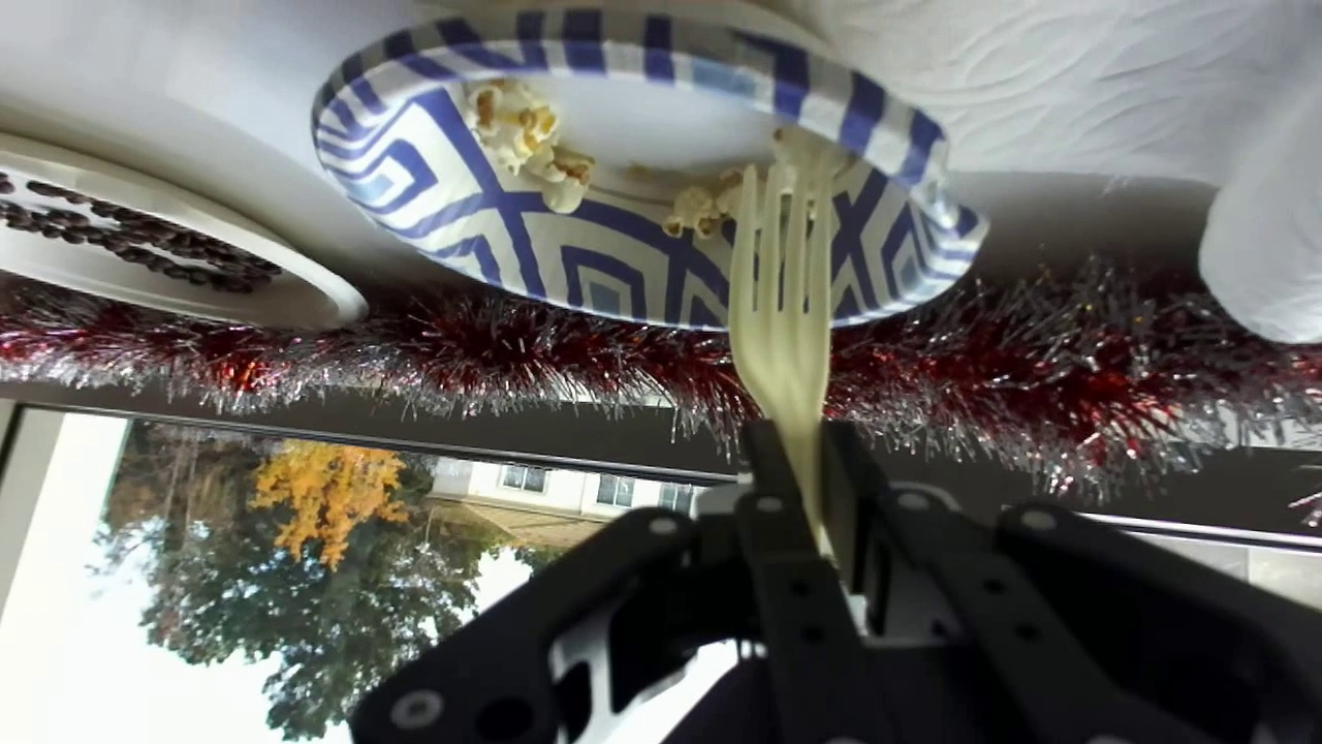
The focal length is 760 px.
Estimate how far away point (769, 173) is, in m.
0.19
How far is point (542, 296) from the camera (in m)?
0.23
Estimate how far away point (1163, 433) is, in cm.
23.5
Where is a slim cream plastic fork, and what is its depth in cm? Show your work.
Position in the image: (778, 329)
Opposite edges: (734, 356), (829, 358)
Span in pixels = √((829 - 734)² + (358 - 356)²) = 95 px
Real span ≈ 2.1 cm
Depth = focal length × real span / span in pixels = 760 × 2.1 / 95 = 16.8 cm
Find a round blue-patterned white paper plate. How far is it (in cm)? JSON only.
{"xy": [447, 199], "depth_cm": 20.2}
